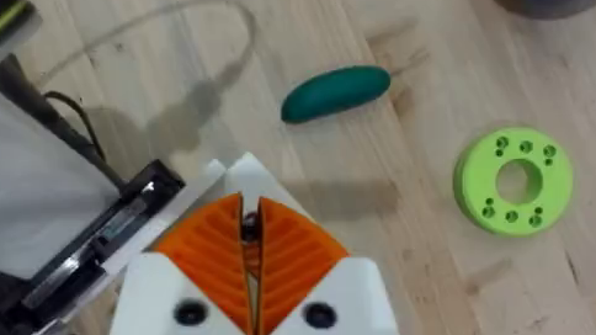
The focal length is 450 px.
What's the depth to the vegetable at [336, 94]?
About 355 millimeters.
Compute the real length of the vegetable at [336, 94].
About 90 millimeters.
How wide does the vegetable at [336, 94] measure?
About 33 millimeters.
